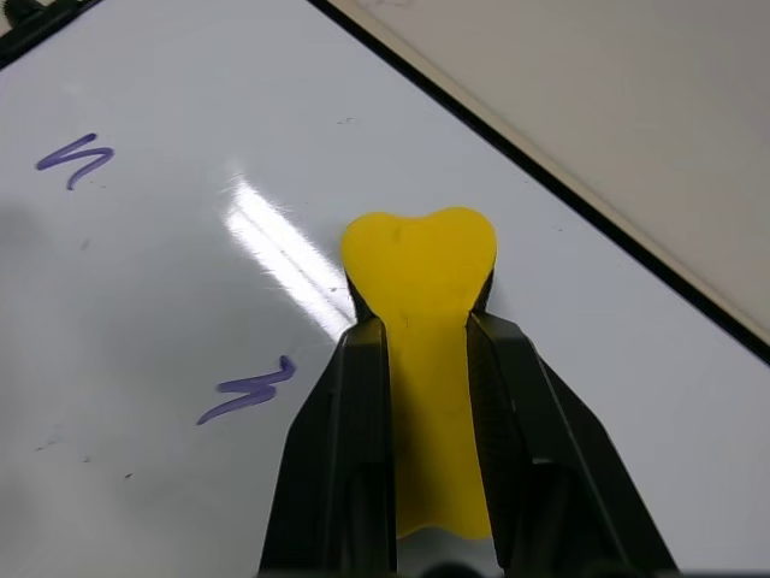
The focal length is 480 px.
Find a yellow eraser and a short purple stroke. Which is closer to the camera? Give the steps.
Yellow eraser: pixel (421, 271), depth ≈ 10.5 cm
Short purple stroke: pixel (65, 153), depth ≈ 15.0 cm
Comparison: 10.5 < 15.0
Answer: yellow eraser
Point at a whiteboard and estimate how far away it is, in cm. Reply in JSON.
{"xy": [159, 282], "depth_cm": 13.6}
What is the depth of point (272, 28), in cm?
16.2
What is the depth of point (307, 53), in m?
0.159
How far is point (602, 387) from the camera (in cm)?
12.2
